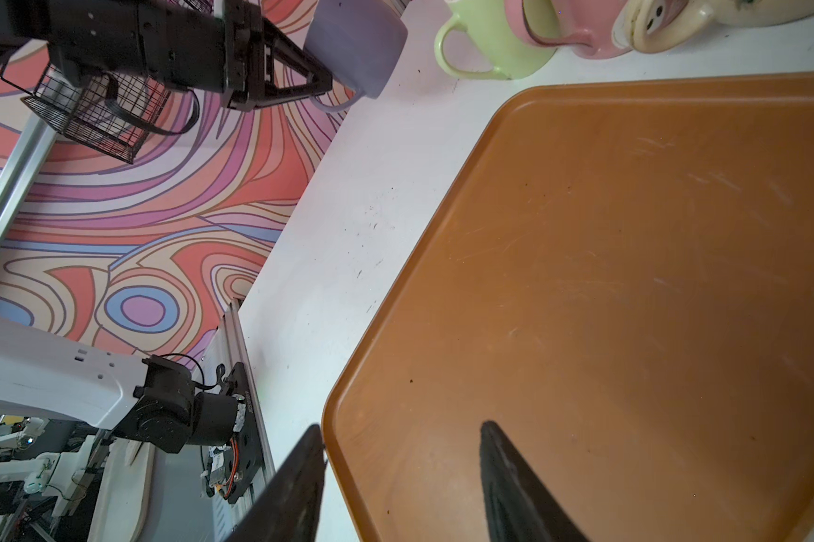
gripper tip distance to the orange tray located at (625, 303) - 168 mm
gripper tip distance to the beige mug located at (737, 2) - 276 mm
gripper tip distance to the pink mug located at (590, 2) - 296 mm
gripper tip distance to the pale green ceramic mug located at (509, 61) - 336 mm
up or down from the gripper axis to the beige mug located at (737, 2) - up
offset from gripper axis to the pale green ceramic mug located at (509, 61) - 116 mm right, 113 mm up
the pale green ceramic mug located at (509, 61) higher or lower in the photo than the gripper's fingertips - higher
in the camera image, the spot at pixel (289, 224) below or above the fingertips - above
